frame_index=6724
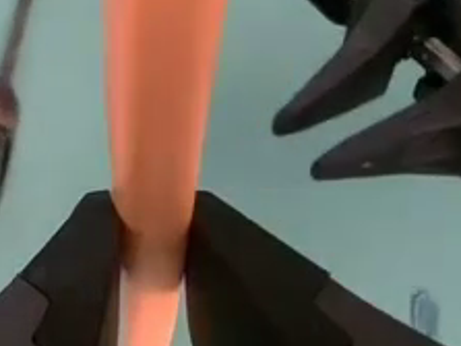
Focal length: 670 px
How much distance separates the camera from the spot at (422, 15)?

30.4 centimeters

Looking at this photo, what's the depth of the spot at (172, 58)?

7.6 centimeters

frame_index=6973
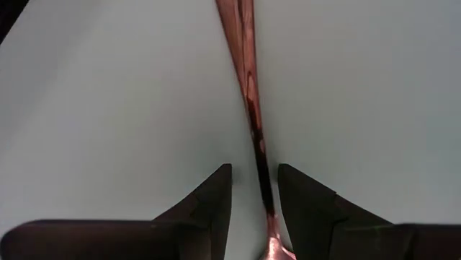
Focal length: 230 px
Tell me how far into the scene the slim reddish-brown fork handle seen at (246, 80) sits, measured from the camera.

9.9 centimeters

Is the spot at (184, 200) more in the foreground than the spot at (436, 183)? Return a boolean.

true

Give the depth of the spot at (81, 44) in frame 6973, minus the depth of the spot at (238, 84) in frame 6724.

-31.7 centimeters

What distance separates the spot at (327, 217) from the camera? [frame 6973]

6.2 centimeters

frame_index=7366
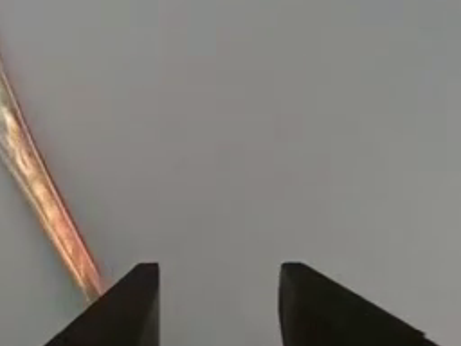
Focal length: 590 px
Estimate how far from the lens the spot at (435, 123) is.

19.2 centimeters

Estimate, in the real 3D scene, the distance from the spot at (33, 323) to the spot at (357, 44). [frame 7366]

12.7 centimeters

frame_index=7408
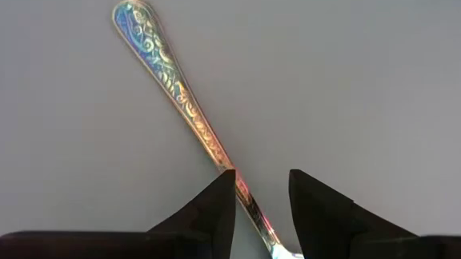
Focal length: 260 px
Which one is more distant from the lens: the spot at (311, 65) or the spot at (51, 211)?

the spot at (311, 65)

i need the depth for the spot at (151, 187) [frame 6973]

10.2 centimeters

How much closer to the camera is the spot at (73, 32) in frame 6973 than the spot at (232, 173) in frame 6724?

30.4 centimeters

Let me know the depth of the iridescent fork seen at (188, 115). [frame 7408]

11.7 centimeters

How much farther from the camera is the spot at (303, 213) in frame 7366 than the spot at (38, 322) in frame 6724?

10.9 centimeters

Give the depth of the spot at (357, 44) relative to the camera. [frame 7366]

18.8 centimeters

